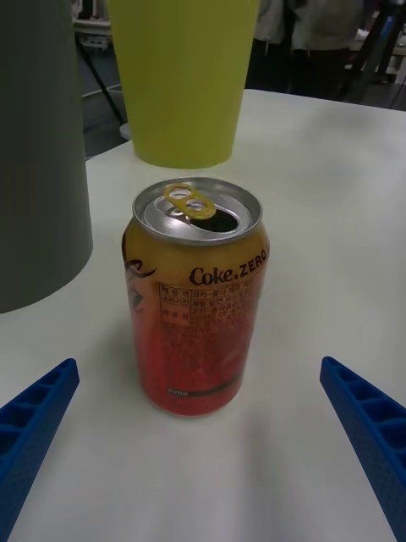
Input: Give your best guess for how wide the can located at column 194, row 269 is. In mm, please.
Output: Just about 60 mm.
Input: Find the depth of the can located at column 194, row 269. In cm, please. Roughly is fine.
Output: About 13 cm.
